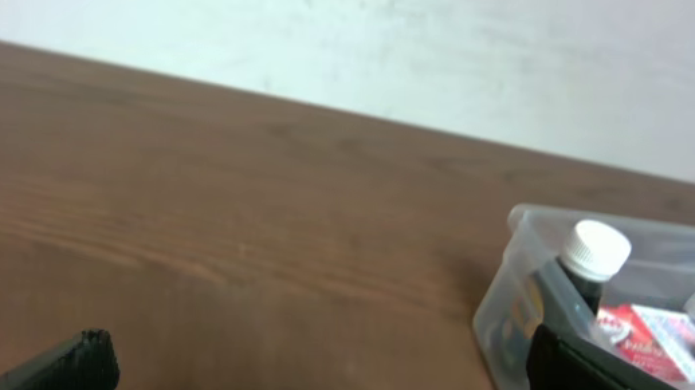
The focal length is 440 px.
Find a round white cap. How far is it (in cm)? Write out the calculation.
Pixel: (596, 252)
Endpoints: (580, 275), (610, 227)
Apparent span = sqrt((610 - 580)^2 + (275 - 227)^2) = 57 px
True span ≈ 3.3 cm
Distance = focal length * true span / apparent span = 440 * 3.3 / 57 = 25.5 cm
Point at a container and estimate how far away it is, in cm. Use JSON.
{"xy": [682, 260], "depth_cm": 32.3}
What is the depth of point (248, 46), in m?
0.567
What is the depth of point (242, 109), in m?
0.559
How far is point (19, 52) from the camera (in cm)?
57.1
